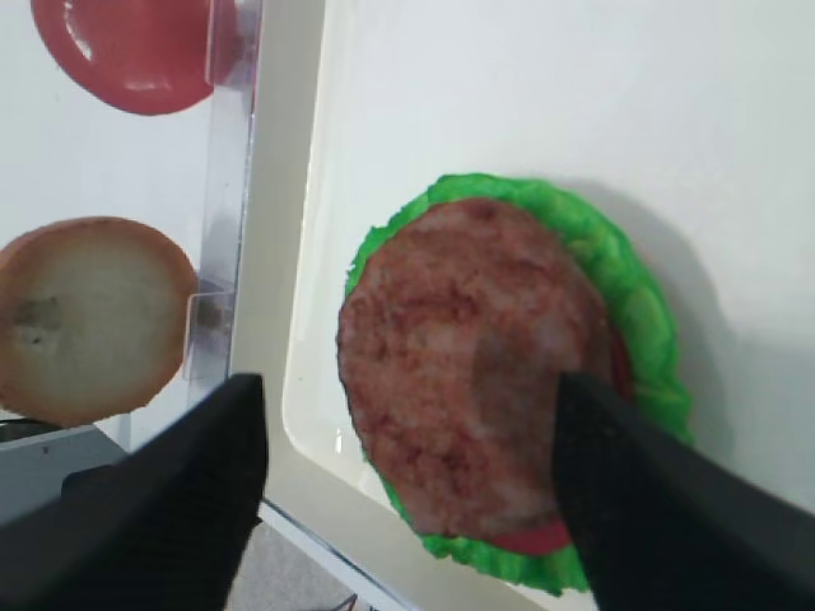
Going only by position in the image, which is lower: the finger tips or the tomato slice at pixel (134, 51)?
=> The finger tips are lower in the image.
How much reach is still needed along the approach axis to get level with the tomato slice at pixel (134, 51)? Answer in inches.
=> I'd say 6.0 in.
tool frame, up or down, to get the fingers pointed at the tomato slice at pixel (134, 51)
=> Go up.
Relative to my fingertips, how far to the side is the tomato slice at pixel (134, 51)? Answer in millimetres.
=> From here, 105 mm left.
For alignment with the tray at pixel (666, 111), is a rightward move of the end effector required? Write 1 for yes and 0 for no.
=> 1
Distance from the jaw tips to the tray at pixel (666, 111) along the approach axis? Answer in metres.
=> Approximately 0.070 m.
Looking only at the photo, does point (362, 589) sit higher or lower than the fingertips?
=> Point (362, 589) is lower in the photo.
